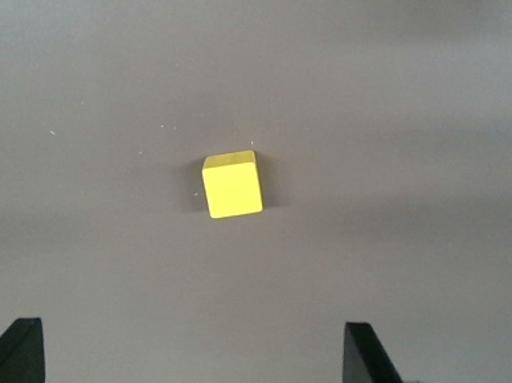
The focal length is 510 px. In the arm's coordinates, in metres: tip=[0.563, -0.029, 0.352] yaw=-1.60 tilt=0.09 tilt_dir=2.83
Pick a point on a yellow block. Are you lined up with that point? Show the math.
Yellow block: pixel (230, 173)
Where the gripper would land: (226, 136)
Offset right in the picture ~ 0.005 m
Offset up in the picture ~ -0.025 m
Picture right, in the arm's axes = (cos(yaw), sin(yaw)) = (cos(-1.60), sin(-1.60)) = (-0.029, -1.000)
Picture up, in the arm's axes = (-sin(yaw), cos(yaw)) = (1.000, -0.029)
Move = offset right * picture right + offset up * picture up = 0.005 * (-0.029, -1.000) + (-0.025) * (1.000, -0.029) = (-0.025, -0.004) m
New position = tip + move = (0.563, -0.029) + (-0.025, -0.004) = (0.538, -0.033) m
Distance to move = sqrt((-0.025)**2 + (-0.004)**2) = 0.025 m
Lined up (within 0.02 m)? 0.025 >= 0.02, so no
